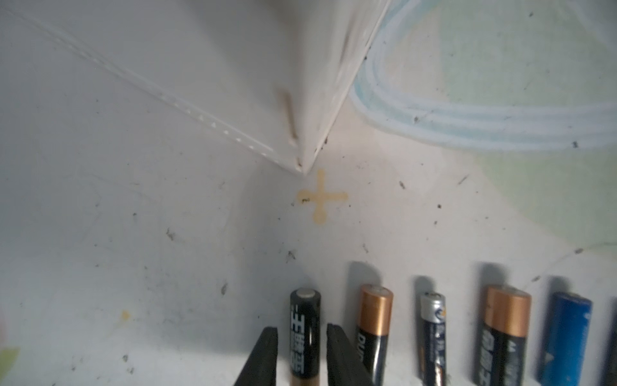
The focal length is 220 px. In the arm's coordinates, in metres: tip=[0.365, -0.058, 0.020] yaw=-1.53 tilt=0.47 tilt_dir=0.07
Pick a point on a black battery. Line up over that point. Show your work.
Black battery: at (304, 317)
Where the gripper would land: (303, 324)
Error right in the picture: about 0.000 m
Error up in the picture: about 0.004 m
Picture right, in the arm's axes = (cos(yaw), sin(yaw)) = (cos(-1.53), sin(-1.53)) = (0.041, -0.999)
Picture up, in the arm's axes = (-sin(yaw), cos(yaw)) = (0.999, 0.041)
Move = error right * picture right + error up * picture up = 0.000 * (0.041, -0.999) + 0.004 * (0.999, 0.041) = (0.004, 0.000) m
Target = tip + move = (0.365, -0.058) + (0.004, 0.000) = (0.369, -0.058) m
Distance to move = sqrt(0.004^2 + 0.000^2) = 0.004 m
Lined up before the move (within 0.02 m)? 0.004 < 0.02, so yes
